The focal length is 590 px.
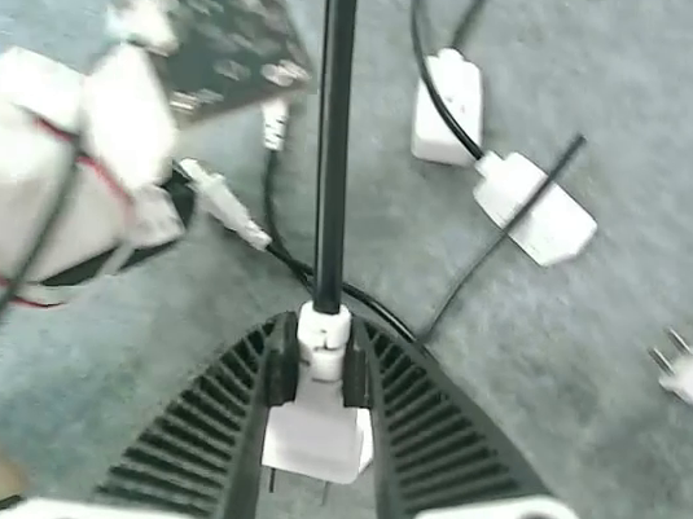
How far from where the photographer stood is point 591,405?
0.270 metres

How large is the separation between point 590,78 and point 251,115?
0.592 ft

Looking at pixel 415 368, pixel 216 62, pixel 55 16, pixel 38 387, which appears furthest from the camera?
pixel 55 16

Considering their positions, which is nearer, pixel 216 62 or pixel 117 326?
pixel 216 62

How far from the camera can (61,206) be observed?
17.8cm

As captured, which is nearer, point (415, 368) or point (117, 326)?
point (415, 368)

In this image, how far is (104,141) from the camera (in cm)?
17.8

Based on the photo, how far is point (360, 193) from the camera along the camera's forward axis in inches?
11.79

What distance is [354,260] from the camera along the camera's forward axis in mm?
290

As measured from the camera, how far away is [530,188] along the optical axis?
26.0 centimetres

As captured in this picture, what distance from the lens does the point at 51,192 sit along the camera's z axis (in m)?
0.175

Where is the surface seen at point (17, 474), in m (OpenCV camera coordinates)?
(-0.145, 0.095, 0.264)

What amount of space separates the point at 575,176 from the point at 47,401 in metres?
0.275

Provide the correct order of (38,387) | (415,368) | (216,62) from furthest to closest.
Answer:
(38,387) > (216,62) > (415,368)

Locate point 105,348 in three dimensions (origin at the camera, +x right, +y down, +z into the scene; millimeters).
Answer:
(-113, 42, 279)

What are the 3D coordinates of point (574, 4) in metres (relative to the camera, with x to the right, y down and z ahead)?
(0.125, -0.140, 0.320)

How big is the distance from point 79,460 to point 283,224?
14.1cm

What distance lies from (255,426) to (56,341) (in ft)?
0.714

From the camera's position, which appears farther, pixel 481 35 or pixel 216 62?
pixel 481 35

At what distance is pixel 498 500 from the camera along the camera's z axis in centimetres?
8.3

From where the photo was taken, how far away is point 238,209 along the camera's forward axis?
0.910 feet

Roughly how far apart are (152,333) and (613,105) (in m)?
0.259

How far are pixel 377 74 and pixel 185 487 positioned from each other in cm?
26.8
